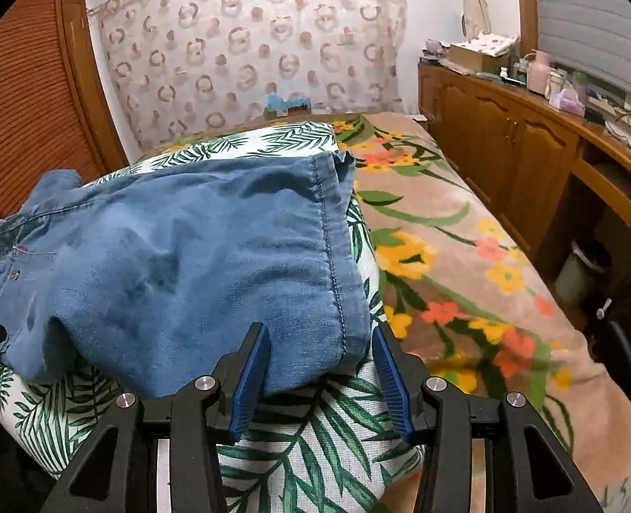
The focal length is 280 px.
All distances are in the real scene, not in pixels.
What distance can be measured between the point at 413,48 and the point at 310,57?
2.427 feet

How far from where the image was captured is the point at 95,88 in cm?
105.8

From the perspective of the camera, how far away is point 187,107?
5.915 ft

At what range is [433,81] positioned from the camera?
4.800ft

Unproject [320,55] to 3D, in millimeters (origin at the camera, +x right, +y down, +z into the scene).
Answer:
(42, -1369, 1631)

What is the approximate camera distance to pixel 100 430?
0.166 feet

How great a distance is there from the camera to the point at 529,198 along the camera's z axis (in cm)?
89.9

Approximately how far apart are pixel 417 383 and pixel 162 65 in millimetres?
2374

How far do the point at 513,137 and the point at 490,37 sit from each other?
2.865ft

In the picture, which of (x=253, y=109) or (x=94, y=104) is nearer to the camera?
(x=94, y=104)

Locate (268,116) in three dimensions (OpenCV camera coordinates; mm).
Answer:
(-330, -988, 1858)

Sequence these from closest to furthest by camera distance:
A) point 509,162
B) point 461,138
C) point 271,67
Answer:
point 509,162, point 461,138, point 271,67

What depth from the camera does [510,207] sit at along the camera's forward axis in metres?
1.030

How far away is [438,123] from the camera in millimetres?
1539

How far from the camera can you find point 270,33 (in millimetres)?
1516

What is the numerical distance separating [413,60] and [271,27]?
1013 millimetres

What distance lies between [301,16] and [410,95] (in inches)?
37.85

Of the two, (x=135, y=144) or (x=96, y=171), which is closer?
(x=96, y=171)

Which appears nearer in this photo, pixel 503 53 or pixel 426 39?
pixel 503 53

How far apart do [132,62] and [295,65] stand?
1.279 m

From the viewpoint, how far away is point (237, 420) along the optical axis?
2.65 inches

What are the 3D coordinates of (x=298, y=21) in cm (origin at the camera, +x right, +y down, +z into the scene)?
(-10.5, -157.5, 146.8)

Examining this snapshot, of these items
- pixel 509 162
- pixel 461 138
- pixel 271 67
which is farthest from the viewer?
pixel 271 67
